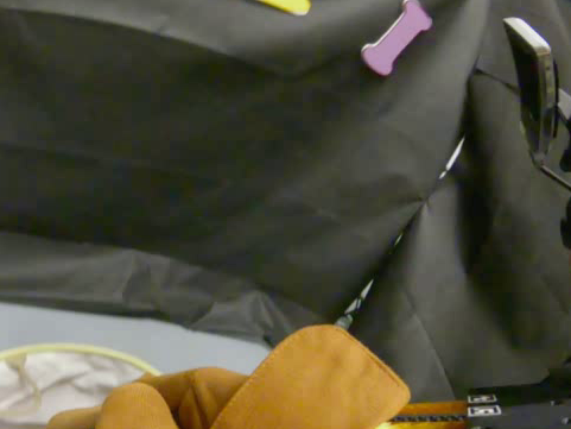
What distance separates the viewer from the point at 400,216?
1078mm

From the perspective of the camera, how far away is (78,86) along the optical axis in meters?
0.613

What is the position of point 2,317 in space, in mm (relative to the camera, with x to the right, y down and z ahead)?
(-803, 335, 854)

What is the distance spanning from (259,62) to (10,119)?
51.3 cm

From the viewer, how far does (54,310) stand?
3.181ft

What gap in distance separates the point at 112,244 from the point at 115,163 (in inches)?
10.97

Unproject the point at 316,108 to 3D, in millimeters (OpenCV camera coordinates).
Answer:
(89, -271, 864)

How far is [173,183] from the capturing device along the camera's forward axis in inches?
33.92

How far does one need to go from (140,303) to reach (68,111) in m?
0.700

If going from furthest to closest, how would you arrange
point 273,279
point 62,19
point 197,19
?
1. point 273,279
2. point 197,19
3. point 62,19

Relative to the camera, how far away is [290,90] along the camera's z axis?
809mm

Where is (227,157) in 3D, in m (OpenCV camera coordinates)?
(-0.126, -0.147, 0.869)

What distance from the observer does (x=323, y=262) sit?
1129 mm

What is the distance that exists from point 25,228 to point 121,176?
0.960ft

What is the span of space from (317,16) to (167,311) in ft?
3.359

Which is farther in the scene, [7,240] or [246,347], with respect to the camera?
[246,347]

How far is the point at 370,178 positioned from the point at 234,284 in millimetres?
542

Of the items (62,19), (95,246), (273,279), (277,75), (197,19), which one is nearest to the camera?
(62,19)

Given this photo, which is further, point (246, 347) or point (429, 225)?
point (246, 347)

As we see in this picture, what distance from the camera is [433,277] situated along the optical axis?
0.999 m

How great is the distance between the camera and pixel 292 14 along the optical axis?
0.688 metres

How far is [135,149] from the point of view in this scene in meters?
0.761

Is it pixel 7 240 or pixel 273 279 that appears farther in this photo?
pixel 273 279
